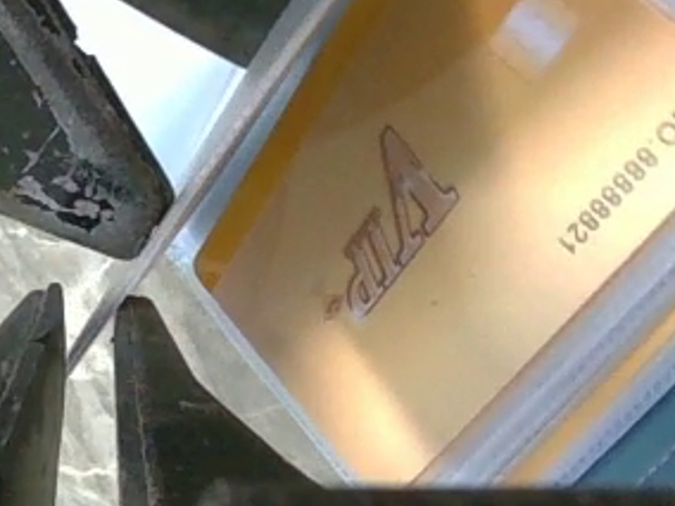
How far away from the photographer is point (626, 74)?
136 millimetres

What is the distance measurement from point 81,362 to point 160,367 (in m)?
0.131

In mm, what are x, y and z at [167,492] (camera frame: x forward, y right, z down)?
(75, -12, 17)

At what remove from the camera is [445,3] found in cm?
14.7

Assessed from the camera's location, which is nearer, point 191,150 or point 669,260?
point 669,260

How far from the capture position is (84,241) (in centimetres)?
13.1

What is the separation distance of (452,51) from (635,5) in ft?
0.082

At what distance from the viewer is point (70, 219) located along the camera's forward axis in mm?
128

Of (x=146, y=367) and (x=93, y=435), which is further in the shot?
(x=93, y=435)

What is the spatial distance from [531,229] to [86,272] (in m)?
0.113

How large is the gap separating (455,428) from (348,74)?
56 mm

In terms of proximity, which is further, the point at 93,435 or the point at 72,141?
the point at 93,435

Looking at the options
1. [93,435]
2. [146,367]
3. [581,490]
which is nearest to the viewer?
[581,490]

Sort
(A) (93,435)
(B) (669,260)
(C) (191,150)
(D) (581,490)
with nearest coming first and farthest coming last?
(D) (581,490), (B) (669,260), (C) (191,150), (A) (93,435)

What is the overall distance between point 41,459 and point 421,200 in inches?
2.82

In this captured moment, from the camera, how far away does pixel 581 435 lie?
156mm

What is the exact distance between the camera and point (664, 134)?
0.442ft

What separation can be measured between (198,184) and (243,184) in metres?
0.015

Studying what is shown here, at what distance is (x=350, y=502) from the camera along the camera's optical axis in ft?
0.113

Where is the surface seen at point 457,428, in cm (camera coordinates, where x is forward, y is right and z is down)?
(16.3, 1.7, 2.6)

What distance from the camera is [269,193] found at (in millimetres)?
172

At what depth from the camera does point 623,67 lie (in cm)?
13.6

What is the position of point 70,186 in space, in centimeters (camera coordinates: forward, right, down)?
(12.5, -3.3, -0.8)
